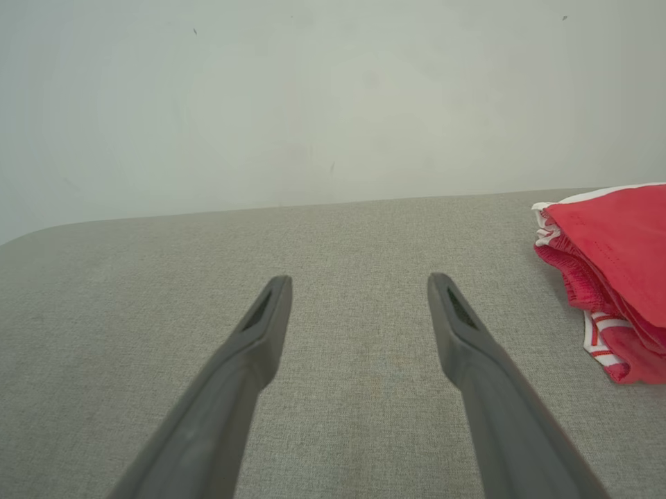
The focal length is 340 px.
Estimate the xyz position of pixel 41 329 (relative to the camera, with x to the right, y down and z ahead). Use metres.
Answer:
(-0.274, 0.076, 0.334)

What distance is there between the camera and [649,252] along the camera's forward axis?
7.69 inches

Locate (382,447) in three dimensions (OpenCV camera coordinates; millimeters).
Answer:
(29, 116, 187)

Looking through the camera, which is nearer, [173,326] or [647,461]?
[647,461]

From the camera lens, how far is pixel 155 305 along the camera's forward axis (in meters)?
0.330

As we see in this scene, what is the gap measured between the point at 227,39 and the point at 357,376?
1.922ft

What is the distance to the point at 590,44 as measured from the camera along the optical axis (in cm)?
47.8

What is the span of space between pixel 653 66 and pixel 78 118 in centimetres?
100.8

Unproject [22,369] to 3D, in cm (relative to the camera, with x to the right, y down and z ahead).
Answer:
(-26.1, 10.1, 29.4)

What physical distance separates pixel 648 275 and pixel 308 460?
0.237 meters

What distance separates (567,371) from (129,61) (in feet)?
2.544

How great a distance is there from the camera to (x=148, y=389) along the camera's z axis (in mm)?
252

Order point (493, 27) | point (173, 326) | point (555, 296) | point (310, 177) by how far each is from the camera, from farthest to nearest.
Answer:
point (310, 177)
point (493, 27)
point (173, 326)
point (555, 296)

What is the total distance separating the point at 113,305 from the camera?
34.3 centimetres

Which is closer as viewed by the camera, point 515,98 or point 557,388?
point 557,388

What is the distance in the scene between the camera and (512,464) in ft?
0.173

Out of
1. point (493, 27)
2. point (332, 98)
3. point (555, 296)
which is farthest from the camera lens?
point (332, 98)

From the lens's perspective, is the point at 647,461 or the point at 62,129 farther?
the point at 62,129

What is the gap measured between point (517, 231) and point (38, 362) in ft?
1.512

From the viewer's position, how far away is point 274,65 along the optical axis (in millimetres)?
588

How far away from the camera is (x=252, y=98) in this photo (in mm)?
623

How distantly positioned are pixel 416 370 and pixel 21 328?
14.80 inches

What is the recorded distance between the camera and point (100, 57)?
2.089 ft
